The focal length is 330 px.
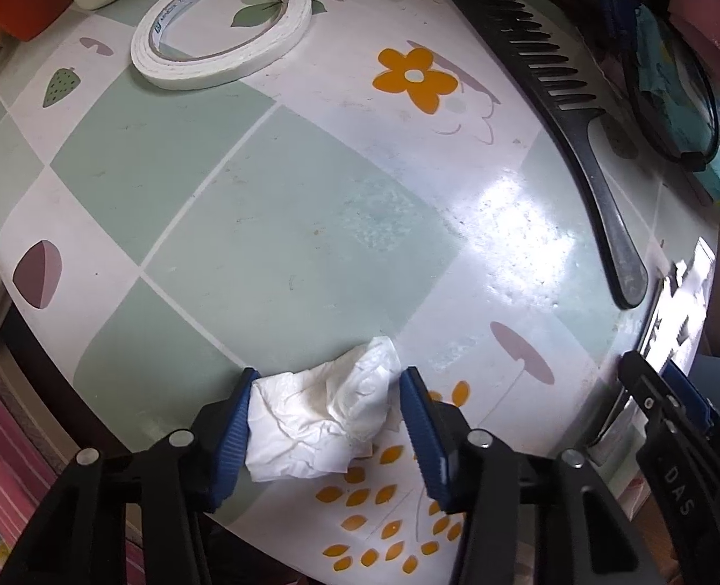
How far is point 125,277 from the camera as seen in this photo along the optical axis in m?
0.115

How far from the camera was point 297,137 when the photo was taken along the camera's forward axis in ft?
0.413

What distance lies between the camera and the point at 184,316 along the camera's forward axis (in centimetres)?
11.8

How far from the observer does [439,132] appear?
0.132 m

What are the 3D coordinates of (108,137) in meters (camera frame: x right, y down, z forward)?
(-0.123, -0.078, 0.116)

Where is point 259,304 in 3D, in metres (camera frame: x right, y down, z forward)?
(-0.038, 0.004, 0.122)

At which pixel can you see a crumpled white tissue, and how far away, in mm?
(316, 427), 101 mm

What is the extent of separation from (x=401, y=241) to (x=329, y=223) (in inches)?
1.13

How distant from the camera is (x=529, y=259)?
0.134 metres

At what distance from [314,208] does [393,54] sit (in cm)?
9.2

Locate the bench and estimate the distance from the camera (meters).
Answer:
(279, 185), 0.124 meters

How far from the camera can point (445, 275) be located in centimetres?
12.9

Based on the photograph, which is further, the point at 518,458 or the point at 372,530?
the point at 372,530

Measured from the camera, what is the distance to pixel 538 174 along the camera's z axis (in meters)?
0.137

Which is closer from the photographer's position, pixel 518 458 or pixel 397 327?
pixel 518 458

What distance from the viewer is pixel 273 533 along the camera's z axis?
0.113 m

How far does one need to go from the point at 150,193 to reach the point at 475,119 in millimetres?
151

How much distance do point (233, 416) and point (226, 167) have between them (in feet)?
0.320
